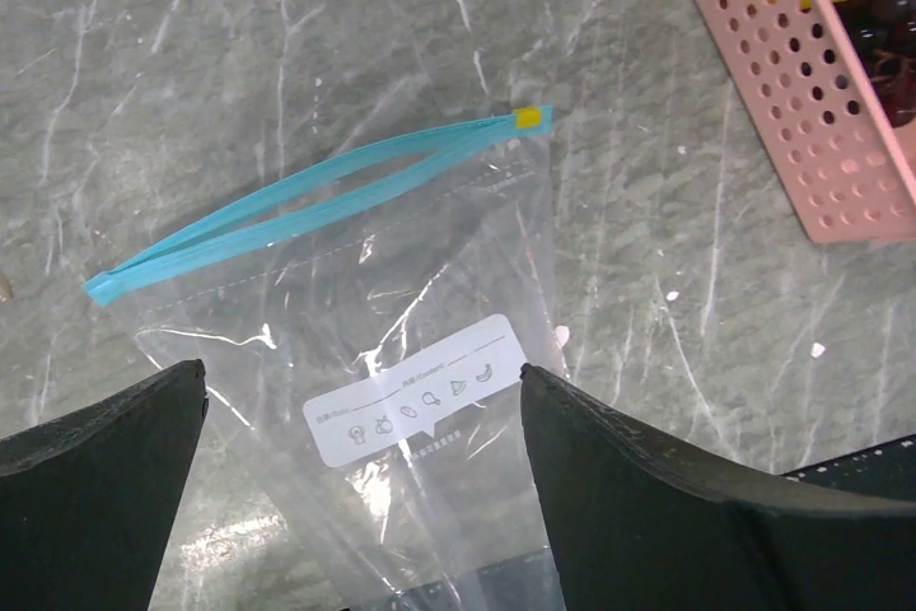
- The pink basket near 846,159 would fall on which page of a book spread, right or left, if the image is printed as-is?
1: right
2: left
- 1
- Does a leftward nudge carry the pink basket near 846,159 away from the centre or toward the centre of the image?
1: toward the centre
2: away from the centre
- 1
